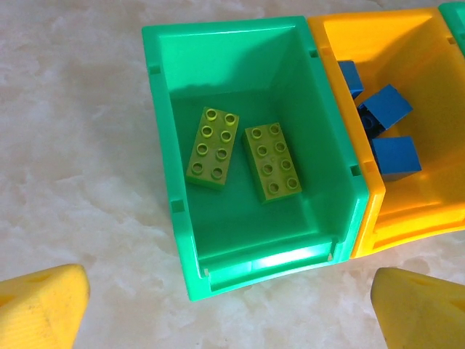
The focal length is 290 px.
Which word wrongly describes where the yellow-green lego at pixel column 212, row 150 is relative to the blue brick at pixel column 396, row 155, right or left?
=> right
If the yellow-green lego at pixel column 212, row 150 were nudged slightly to the left from the camera's view, would the yellow-green lego at pixel column 212, row 150 and the blue brick at pixel column 396, row 155 end up further apart or closer together?
=> further apart
Taking x to grow rightward, would the offset dx = x_centre - x_object for the orange-yellow plastic bin at pixel column 404, row 49 be negative or positive?
=> negative
